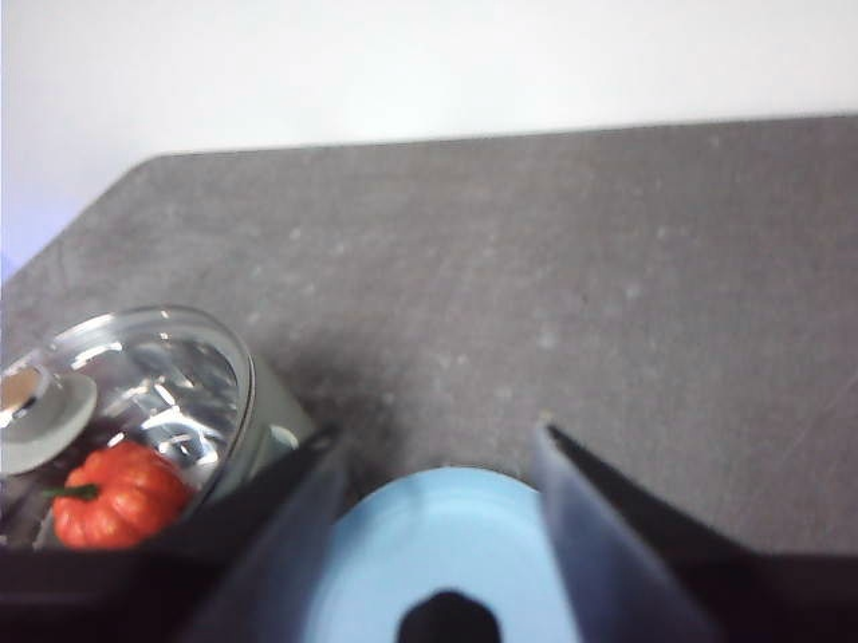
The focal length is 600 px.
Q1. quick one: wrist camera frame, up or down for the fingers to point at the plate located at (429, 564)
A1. Down.

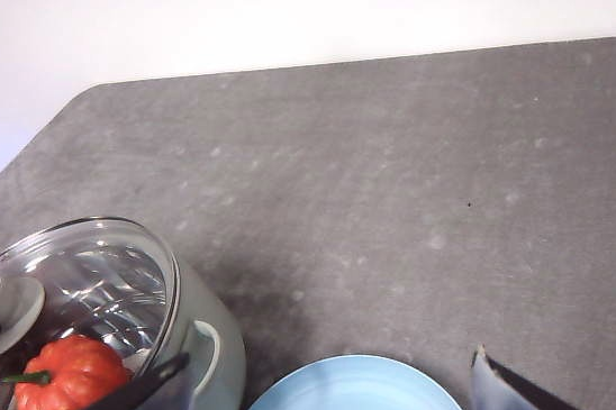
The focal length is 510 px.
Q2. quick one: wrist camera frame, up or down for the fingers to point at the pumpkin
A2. Down.

